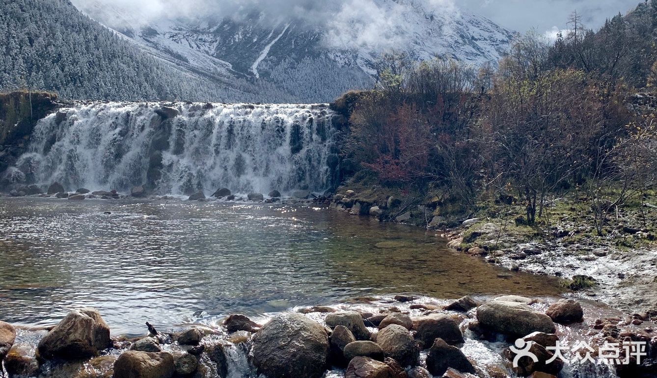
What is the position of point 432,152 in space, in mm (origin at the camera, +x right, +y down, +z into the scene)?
(7318, -2566, 33562)

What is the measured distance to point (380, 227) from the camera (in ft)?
91.7

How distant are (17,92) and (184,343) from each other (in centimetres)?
5762

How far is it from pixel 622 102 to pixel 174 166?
1509 inches

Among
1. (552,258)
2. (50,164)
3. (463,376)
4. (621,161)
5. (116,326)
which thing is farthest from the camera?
(50,164)

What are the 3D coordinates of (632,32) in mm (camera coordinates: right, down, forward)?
(30800, -15911, 48531)

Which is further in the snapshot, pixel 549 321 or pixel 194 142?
pixel 194 142

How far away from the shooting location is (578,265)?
16.5 meters

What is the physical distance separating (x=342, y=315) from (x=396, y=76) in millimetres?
35131

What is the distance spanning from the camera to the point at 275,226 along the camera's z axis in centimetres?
2741

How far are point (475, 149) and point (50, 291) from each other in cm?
2459

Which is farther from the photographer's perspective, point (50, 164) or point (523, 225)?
point (50, 164)

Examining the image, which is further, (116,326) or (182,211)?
(182,211)

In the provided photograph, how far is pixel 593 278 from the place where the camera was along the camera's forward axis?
15070 millimetres

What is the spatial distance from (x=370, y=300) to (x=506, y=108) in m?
17.5

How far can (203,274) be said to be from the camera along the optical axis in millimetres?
16344

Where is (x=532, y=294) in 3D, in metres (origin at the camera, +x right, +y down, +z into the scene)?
(5.99, 3.11, 14.05)

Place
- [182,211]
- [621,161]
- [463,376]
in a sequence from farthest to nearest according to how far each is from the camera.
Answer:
[182,211] → [621,161] → [463,376]

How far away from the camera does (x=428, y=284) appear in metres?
15.2

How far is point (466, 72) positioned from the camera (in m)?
47.8

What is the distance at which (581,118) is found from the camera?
84.1 feet

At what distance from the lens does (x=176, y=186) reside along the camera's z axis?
47.1 m

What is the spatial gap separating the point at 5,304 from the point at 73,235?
36.7 feet
